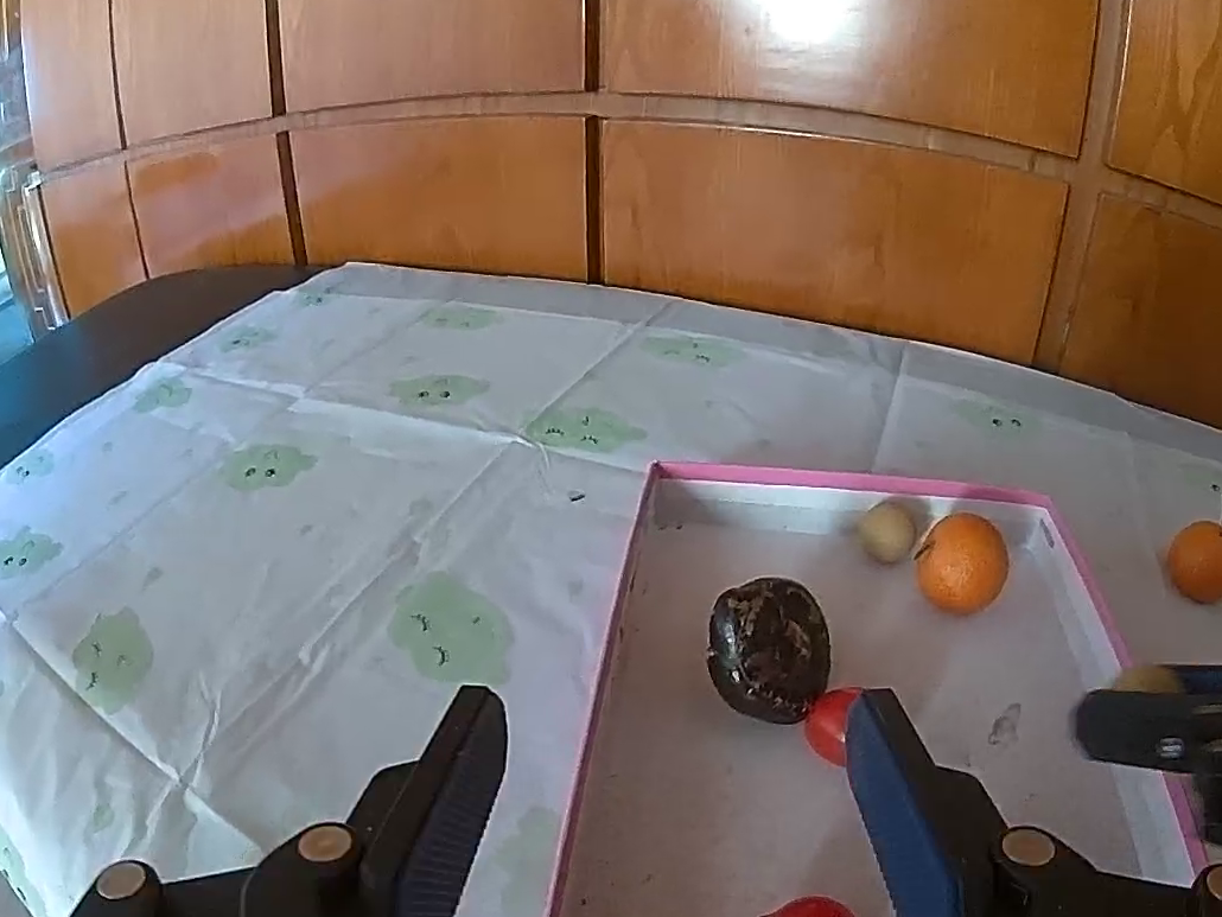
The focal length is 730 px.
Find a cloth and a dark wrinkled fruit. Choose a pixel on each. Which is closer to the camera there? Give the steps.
Cloth: at (167, 642), depth ≈ 25.6 cm
Dark wrinkled fruit: at (768, 647), depth ≈ 22.7 cm
Comparison: 22.7 < 25.6
Answer: dark wrinkled fruit
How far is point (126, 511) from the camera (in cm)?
33.1
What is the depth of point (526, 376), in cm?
44.4
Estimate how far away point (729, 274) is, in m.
0.562
